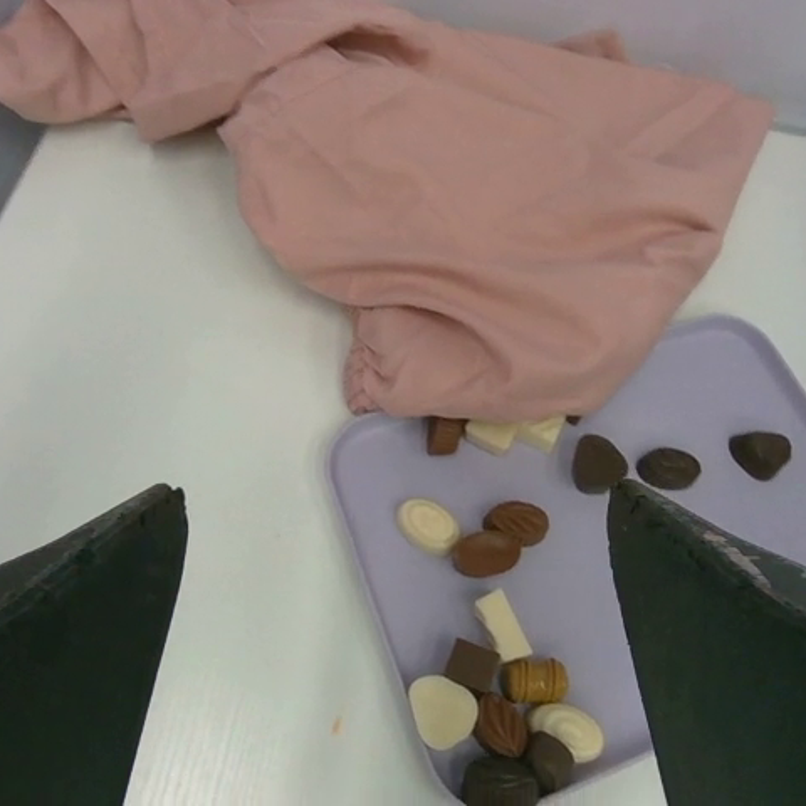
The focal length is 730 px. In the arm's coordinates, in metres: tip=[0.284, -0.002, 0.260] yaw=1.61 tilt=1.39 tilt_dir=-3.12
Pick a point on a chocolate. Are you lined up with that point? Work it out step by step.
Chocolate: at (598, 462)
Spot straight below the gripper: (362, 680)
Gap right in the picture: about 0.132 m
Gap up in the picture: about 0.115 m
Picture right, in the arm's axes = (cos(yaw), sin(yaw)) = (cos(1.61), sin(1.61)) = (-0.039, 0.999)
Picture up, in the arm's axes = (-sin(yaw), cos(yaw)) = (-0.999, -0.039)
Move = gap right * picture right + gap up * picture up = 0.132 * (-0.039, 0.999) + 0.115 * (-0.999, -0.039) = (-0.120, 0.127) m
Target = tip + move = (0.284, -0.002) + (-0.120, 0.127) = (0.164, 0.125) m
Distance to move = sqrt((-0.120)^2 + 0.127^2) = 0.175 m
Lined up (within 0.02 m)? 0.175 >= 0.02, so no
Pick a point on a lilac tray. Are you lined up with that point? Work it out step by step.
Lilac tray: at (711, 390)
Spot straight below the gripper: (362, 680)
Gap right in the picture: about 0.221 m
Gap up in the picture: about 0.176 m
Picture right, in the arm's axes = (cos(yaw), sin(yaw)) = (cos(1.61), sin(1.61)) = (-0.039, 0.999)
Picture up, in the arm's axes = (-sin(yaw), cos(yaw)) = (-0.999, -0.039)
Move = gap right * picture right + gap up * picture up = 0.221 * (-0.039, 0.999) + 0.176 * (-0.999, -0.039) = (-0.184, 0.214) m
Target = tip + move = (0.284, -0.002) + (-0.184, 0.214) = (0.100, 0.212) m
Distance to move = sqrt((-0.184)^2 + 0.214^2) = 0.282 m
Lined up (within 0.02 m)? 0.282 >= 0.02, so no
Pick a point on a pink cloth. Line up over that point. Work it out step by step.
Pink cloth: at (494, 177)
Spot straight below the gripper: (362, 680)
Gap right in the picture: about 0.078 m
Gap up in the picture: about 0.298 m
Picture right, in the arm's axes = (cos(yaw), sin(yaw)) = (cos(1.61), sin(1.61)) = (-0.039, 0.999)
Picture up, in the arm's axes = (-sin(yaw), cos(yaw)) = (-0.999, -0.039)
Move = gap right * picture right + gap up * picture up = 0.078 * (-0.039, 0.999) + 0.298 * (-0.999, -0.039) = (-0.301, 0.066) m
Target = tip + move = (0.284, -0.002) + (-0.301, 0.066) = (-0.017, 0.064) m
Distance to move = sqrt((-0.301)^2 + 0.066^2) = 0.308 m
Lined up before the move (within 0.02 m)? 0.308 >= 0.02, so no
